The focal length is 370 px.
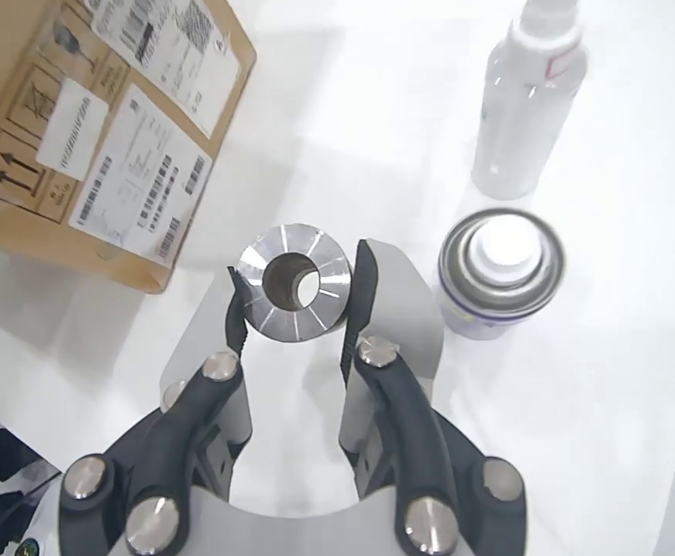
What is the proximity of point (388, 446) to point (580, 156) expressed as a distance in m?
0.240

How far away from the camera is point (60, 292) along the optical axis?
33.5 centimetres

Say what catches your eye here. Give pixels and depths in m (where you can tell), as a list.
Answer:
- slotted metal sleeve (294, 288)
- aerosol can (499, 288): 0.141 m

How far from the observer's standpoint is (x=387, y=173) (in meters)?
0.271

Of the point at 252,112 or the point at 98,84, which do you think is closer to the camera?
the point at 98,84

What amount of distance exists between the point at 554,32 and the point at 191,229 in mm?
274

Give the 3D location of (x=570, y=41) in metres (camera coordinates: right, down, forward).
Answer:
(0.083, -0.083, 0.133)

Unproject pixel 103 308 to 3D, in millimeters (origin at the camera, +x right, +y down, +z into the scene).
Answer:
(-210, 32, 317)

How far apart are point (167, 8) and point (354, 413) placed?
26.7 cm

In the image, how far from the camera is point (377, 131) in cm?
28.1

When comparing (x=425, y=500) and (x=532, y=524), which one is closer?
(x=425, y=500)

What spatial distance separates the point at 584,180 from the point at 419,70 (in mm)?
139

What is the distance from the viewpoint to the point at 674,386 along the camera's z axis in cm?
20.4

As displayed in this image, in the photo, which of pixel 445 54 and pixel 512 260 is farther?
pixel 445 54

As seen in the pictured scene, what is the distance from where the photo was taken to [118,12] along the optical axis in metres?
0.191

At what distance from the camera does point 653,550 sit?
0.192 m

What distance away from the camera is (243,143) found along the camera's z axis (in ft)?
1.022

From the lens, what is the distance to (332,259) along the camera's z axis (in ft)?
0.385
